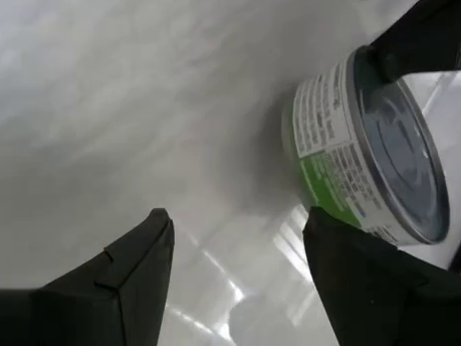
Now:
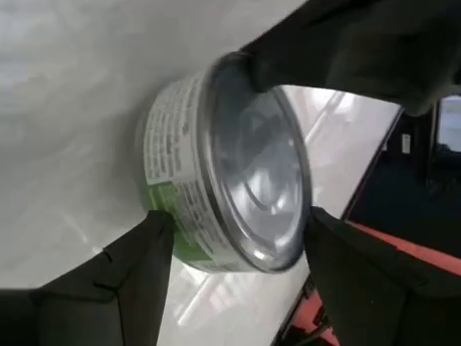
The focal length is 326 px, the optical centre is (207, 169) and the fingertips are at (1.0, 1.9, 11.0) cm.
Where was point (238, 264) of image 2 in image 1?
[391, 228]
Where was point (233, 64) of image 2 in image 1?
[363, 57]
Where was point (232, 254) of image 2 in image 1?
[386, 216]
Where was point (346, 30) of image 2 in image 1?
out of view
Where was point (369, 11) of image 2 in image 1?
out of view
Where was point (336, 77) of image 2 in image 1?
out of view
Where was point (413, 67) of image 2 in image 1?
out of view
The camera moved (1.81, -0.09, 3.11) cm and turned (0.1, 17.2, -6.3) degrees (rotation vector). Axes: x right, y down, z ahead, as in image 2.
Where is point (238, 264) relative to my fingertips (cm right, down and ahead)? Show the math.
Match in image 1: (391, 228)
Lens distortion: small
Without the rotation = (391, 228) rotated by (-0.1, -17.2, 6.3) degrees = (271, 235)
Shift in x = 271 - 238 = 33 px
Pixels from centre = 271 - 207 = 64 px
Depth = (focal length · move right - pixels from centre · move ahead) / shift = (326 · 1.81 - 64 · 3.11) / 33 = (590.06 - 199.04) / 33 = 391.02 / 33 = 11.8 cm
Right of the camera = (x - centre x) · depth / focal length = (238 - 207) · 11.8 / 326 = 1.1 cm
Down from the camera = (y - centre y) · depth / focal length = (264 - 169) · 11.8 / 326 = 3.4 cm
Offset = (right, down, depth) - fingertips = (1.1, 3.4, 11.8) - (1.0, 1.9, 11.0) = (0.1, 1.5, 0.8) cm
Would the fingertips close on that exact spot? maybe
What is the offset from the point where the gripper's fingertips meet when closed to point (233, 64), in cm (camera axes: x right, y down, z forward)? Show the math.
Match in image 1: (363, 57)
Lens distortion: small
Without the rotation = (363, 57) rotated by (-0.1, -17.2, 6.3) degrees = (265, 79)
Shift in x = 265 - 233 = 32 px
Pixels from centre = 265 - 207 = 58 px
Depth = (focal length · move right - pixels from centre · move ahead) / shift = (326 · 1.81 - 58 · 3.11) / 32 = (590.06 - 180.38) / 32 = 409.68 / 32 = 12.8 cm
Right of the camera = (x - centre x) · depth / focal length = (233 - 207) · 12.8 / 326 = 1.0 cm
Down from the camera = (y - centre y) · depth / focal length = (64 - 169) · 12.8 / 326 = -4.1 cm
Offset = (right, down, depth) - fingertips = (1.0, -4.1, 12.8) - (1.0, 1.9, 11.0) = (0.0, -6.0, 1.8) cm
Would the fingertips close on that exact spot? no
